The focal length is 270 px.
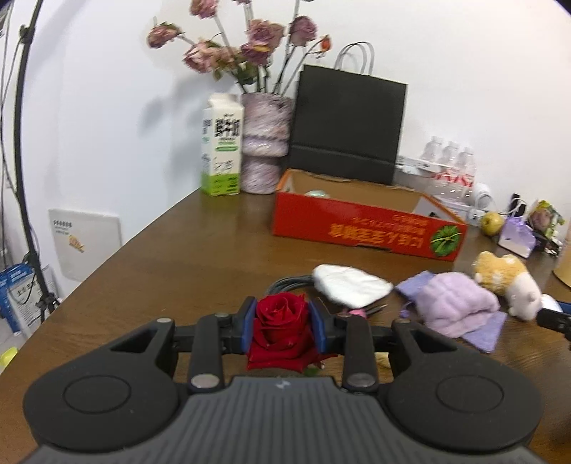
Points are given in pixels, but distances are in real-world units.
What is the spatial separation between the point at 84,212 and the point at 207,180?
61.9 centimetres

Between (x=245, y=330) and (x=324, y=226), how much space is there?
31.4cm

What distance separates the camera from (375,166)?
59.5 cm

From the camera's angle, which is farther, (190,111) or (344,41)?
(190,111)

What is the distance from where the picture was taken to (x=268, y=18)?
1.818ft

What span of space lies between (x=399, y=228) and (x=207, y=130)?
44.6cm

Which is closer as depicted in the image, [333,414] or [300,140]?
[333,414]

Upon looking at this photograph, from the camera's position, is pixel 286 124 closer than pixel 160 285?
No

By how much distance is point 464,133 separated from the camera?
0.641m

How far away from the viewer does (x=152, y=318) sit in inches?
8.52

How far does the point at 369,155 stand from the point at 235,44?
482 mm

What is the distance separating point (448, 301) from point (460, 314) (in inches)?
0.76

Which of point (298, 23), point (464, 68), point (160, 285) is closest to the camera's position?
point (160, 285)

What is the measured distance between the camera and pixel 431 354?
0.067 m

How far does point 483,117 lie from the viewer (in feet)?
1.999

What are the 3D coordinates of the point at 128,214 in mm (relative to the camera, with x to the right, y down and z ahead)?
(-535, -78, 805)

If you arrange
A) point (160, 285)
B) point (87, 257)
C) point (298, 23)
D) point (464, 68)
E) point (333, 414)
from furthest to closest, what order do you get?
point (87, 257), point (464, 68), point (298, 23), point (160, 285), point (333, 414)

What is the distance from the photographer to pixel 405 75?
59.6 cm

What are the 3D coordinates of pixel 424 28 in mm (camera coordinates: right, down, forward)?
(418, -621, 522)

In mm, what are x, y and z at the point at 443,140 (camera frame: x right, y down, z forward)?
(478, -290, 659)

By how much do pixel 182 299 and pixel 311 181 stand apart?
17.07 inches

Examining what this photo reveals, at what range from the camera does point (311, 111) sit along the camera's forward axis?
561mm

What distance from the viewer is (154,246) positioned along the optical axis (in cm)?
34.3
